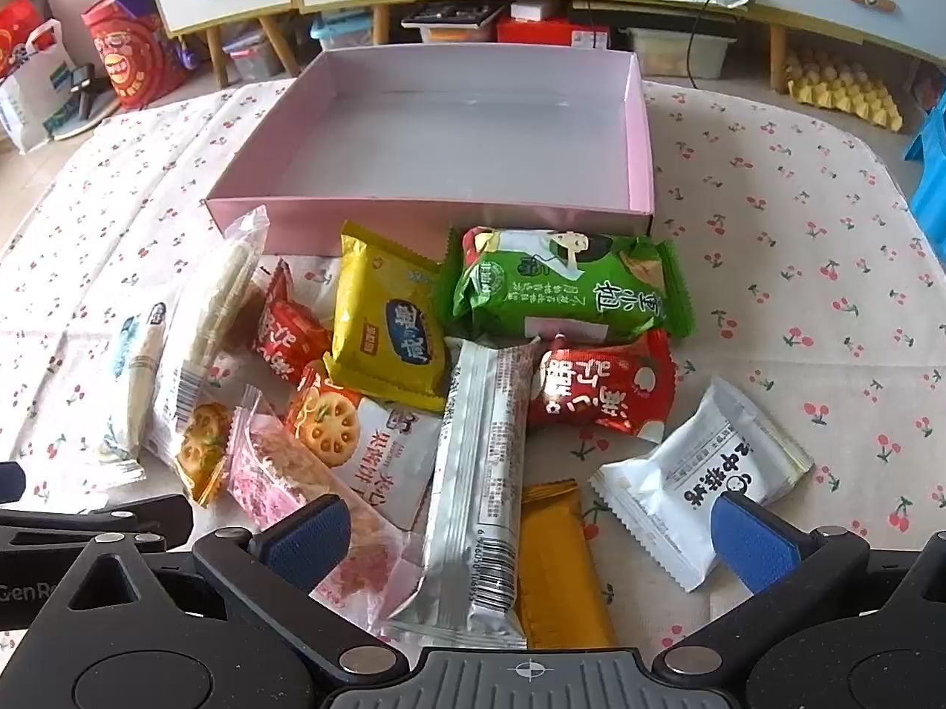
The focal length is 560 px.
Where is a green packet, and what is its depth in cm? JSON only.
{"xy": [598, 289], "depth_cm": 24.1}
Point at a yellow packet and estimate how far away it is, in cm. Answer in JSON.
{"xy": [388, 336], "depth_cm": 23.4}
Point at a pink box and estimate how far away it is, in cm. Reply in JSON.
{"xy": [413, 142], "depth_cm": 37.1}
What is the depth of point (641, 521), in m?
0.215
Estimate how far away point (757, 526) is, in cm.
10.3
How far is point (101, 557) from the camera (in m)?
0.062
